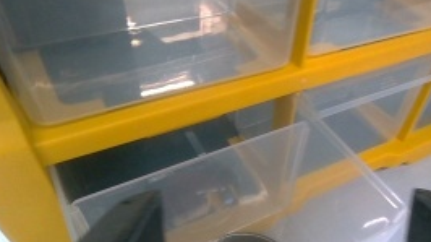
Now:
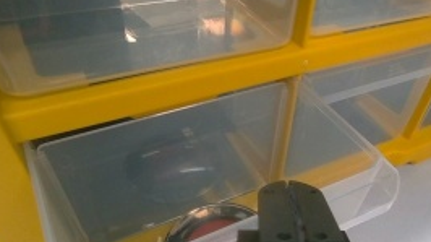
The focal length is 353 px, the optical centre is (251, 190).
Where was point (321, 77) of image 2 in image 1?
[318, 92]
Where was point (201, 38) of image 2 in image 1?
[207, 59]
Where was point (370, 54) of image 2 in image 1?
[364, 69]
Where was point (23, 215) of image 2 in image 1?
[50, 228]
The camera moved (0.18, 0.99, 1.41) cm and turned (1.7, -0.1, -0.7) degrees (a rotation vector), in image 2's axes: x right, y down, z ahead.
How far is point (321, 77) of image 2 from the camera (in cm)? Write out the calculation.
Match in image 1: (318, 92)
Lens distortion: small
Corrected for the turn = (318, 92) rotated by (-1.7, 0.1, 0.7) degrees = (319, 104)
Parallax in y = 104 - 77 = 27 px
Pixels from centre = 104 - 190 = -86 px
Depth = (focal length × move down - pixels from centre × move ahead) / parallax = (353 × 0.99 - (-86) × 1.41) / 27 = (349.47 - (-121.26)) / 27 = 470.73 / 27 = 17.4 cm
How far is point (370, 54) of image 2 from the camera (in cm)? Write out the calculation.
Match in image 1: (364, 69)
Lens distortion: small
Corrected for the turn = (364, 69) rotated by (-1.7, 0.1, 0.7) degrees = (365, 82)
Parallax in y = 82 - 54 = 28 px
Pixels from centre = 82 - 190 = -108 px
Depth = (focal length × move down - pixels from centre × move ahead) / parallax = (353 × 0.99 - (-108) × 1.41) / 28 = (349.47 - (-152.28)) / 28 = 501.75 / 28 = 17.9 cm
